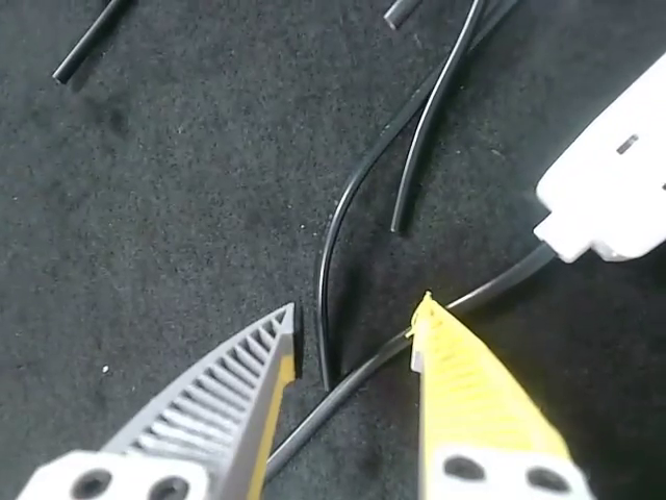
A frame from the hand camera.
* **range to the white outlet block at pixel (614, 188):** 10 cm.
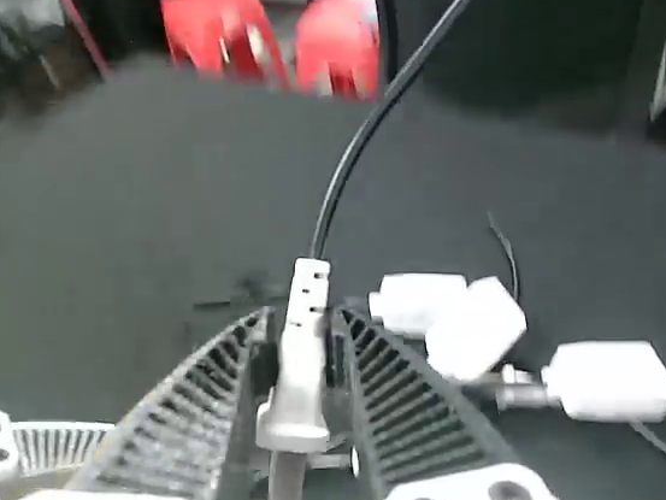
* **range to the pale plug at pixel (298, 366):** 13 cm.
